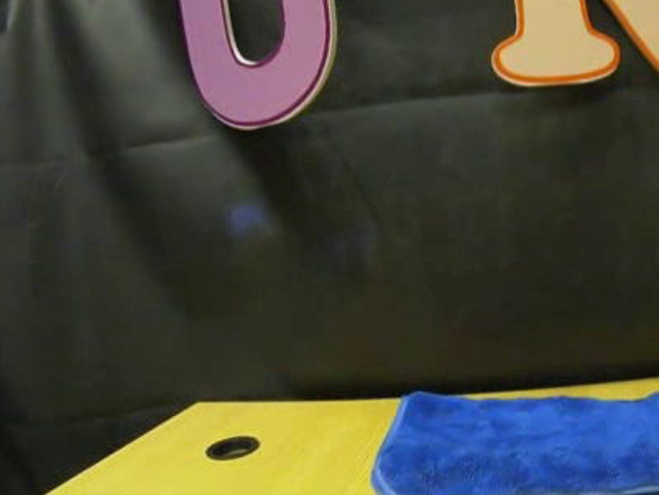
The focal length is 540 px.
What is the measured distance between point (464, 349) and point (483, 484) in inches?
9.67

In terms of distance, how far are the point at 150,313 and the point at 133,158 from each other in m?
0.210

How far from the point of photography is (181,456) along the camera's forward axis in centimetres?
47.0

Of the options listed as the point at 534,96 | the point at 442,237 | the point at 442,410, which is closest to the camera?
the point at 442,410

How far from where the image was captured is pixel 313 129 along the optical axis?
1.731ft

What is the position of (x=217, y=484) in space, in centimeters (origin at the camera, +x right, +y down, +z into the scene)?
(-10.7, 21.5, 39.6)

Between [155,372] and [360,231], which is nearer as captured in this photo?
[360,231]

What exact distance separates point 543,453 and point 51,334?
600mm

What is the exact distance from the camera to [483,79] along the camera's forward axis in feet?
1.499

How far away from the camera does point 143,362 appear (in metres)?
0.636

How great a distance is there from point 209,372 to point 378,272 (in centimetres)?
26.2

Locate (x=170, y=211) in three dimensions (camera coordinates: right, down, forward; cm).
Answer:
(-19.1, -5.1, 60.3)

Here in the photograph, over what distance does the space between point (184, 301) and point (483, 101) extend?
413 mm

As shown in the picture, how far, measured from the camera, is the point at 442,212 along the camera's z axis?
49.0 cm

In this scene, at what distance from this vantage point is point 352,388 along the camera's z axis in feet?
1.841

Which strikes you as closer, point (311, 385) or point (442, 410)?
point (442, 410)

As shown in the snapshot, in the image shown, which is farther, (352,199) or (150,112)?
(150,112)

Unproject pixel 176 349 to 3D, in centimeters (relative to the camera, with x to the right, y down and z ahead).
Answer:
(-19.6, 13.3, 62.6)

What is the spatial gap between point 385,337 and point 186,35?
46.0 cm

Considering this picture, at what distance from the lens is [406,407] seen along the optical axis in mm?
410

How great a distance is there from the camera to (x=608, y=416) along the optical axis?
1.037 ft

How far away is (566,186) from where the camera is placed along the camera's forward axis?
44.3 centimetres

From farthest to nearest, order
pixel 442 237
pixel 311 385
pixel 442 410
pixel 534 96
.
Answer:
pixel 311 385, pixel 442 237, pixel 534 96, pixel 442 410
